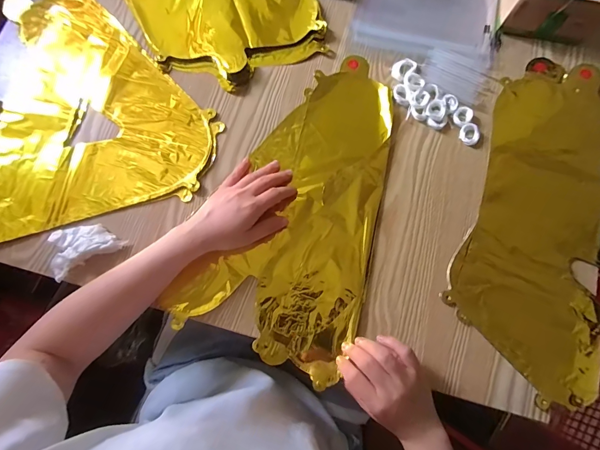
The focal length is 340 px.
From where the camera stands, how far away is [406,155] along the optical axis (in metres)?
0.467

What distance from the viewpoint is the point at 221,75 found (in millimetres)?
491

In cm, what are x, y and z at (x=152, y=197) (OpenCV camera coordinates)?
(-19.5, -3.7, 44.7)

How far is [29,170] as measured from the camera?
45.3 cm

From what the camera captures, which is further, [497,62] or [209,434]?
[497,62]

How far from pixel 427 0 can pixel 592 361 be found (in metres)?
0.549

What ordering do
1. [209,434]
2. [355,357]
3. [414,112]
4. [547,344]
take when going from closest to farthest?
[209,434], [355,357], [547,344], [414,112]

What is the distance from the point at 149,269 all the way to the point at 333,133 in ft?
0.961

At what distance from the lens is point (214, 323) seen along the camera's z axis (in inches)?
16.23

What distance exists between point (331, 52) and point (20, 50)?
47.1 centimetres

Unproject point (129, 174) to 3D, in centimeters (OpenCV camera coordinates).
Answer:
(-22.7, -6.7, 45.1)

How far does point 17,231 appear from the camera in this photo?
17.08 inches

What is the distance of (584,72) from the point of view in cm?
48.6

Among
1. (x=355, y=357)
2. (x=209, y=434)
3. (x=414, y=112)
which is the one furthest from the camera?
(x=414, y=112)

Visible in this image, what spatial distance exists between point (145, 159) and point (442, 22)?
48.0cm

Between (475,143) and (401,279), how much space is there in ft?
0.713

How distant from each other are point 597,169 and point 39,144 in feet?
2.486

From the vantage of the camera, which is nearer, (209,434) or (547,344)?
(209,434)

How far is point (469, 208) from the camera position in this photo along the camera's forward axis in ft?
1.474

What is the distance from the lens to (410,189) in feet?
1.498

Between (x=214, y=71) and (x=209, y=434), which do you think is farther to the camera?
(x=214, y=71)

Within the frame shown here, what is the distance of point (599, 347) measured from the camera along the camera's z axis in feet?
1.364

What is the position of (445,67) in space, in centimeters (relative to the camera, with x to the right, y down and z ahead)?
(21.2, -23.0, 50.0)
